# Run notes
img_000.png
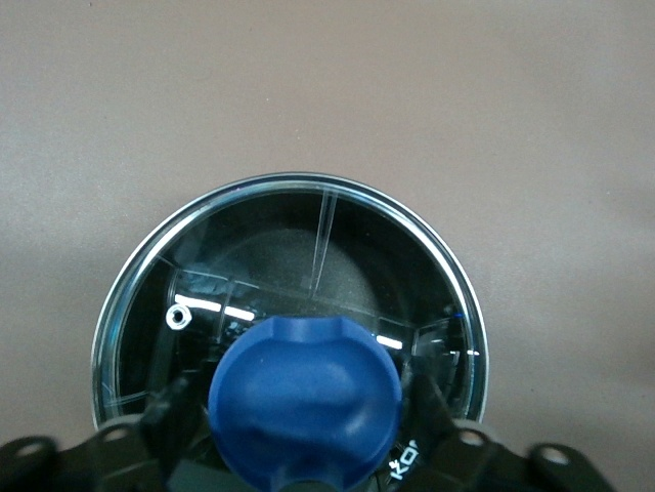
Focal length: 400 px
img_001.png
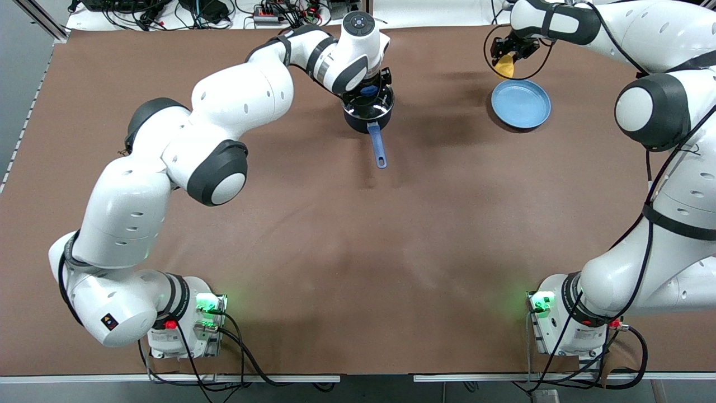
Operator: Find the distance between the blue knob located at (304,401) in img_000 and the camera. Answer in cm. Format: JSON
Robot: {"answer_cm": 12.9}
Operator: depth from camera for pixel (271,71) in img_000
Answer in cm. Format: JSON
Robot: {"answer_cm": 26.8}
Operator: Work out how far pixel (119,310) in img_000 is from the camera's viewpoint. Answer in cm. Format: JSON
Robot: {"answer_cm": 17.0}
